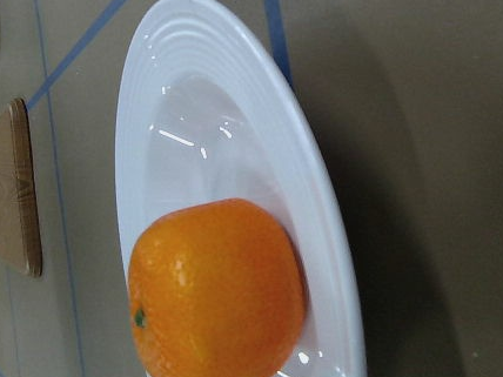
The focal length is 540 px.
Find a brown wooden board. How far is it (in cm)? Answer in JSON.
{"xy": [6, 142], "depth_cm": 68.7}
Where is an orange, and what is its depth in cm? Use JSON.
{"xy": [215, 281], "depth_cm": 17.2}
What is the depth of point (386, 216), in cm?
18.3
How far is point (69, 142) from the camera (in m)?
0.495
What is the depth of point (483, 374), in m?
0.157
